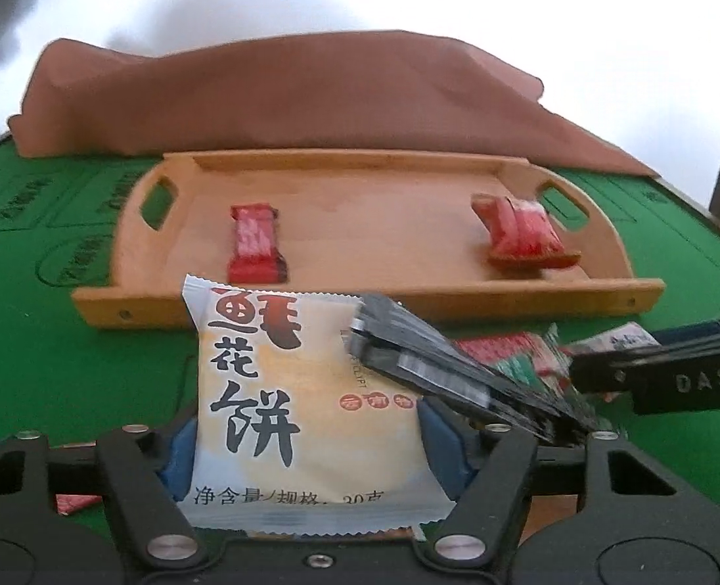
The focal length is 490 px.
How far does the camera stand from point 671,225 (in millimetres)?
467

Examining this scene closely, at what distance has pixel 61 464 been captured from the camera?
80 millimetres

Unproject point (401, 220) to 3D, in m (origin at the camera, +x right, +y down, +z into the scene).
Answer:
(0.033, -0.057, 0.386)

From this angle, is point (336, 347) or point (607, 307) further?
point (607, 307)

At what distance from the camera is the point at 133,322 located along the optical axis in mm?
259

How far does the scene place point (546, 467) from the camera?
9.1 centimetres

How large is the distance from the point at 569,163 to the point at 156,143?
510 millimetres

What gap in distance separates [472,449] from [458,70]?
24.81 inches

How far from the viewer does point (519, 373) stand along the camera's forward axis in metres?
0.220

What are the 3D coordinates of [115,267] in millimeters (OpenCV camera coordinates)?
(-144, -15, 265)

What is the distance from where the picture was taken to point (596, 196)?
0.510 m

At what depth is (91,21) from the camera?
0.820 metres

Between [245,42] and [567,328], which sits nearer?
[567,328]

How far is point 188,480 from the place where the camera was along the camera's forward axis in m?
0.110

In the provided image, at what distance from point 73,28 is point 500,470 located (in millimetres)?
1149

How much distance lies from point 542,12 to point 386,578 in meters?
1.185

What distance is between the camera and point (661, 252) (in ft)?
1.337

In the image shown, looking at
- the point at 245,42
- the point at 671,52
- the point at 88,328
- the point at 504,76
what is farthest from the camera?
the point at 671,52

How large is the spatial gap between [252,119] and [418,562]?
54.1 centimetres

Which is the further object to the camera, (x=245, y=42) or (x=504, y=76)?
(x=504, y=76)

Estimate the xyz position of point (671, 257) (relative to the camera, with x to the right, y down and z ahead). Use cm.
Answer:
(29.8, -3.2, 40.0)

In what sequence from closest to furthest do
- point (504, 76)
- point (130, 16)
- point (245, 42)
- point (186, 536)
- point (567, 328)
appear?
point (186, 536) < point (567, 328) < point (245, 42) < point (504, 76) < point (130, 16)

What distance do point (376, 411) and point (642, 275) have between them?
1.063 ft
